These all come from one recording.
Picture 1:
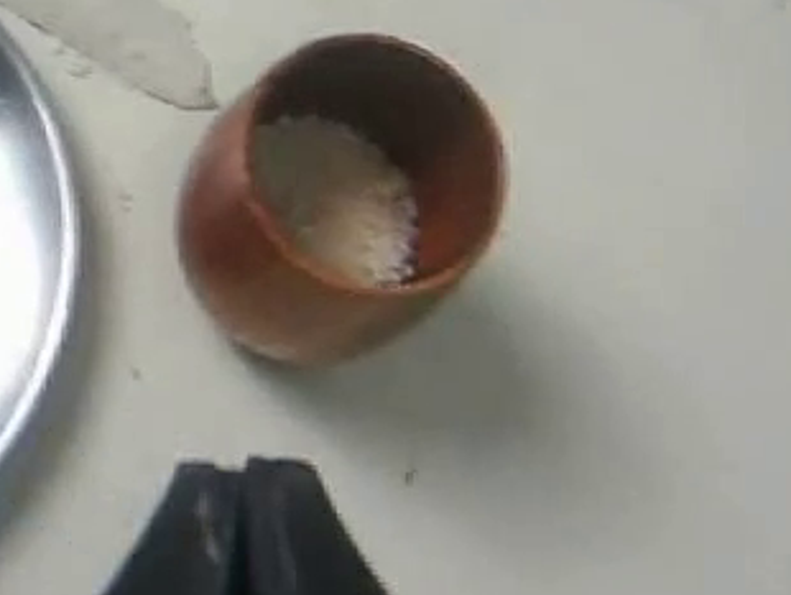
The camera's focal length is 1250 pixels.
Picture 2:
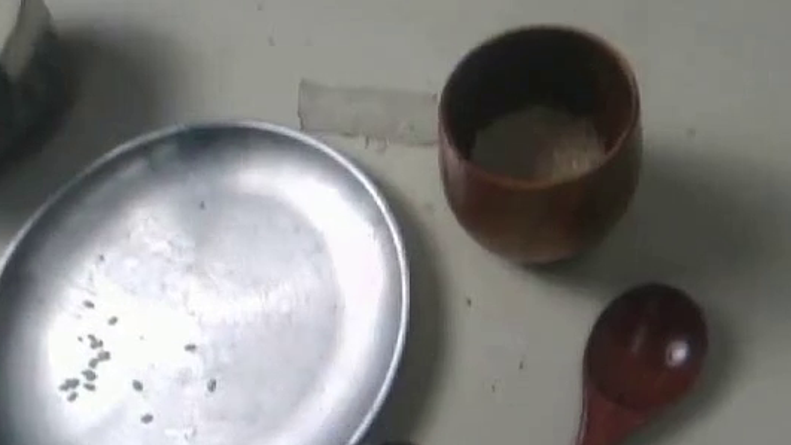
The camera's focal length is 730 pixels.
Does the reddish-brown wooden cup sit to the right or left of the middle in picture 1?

left

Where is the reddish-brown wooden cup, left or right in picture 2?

right

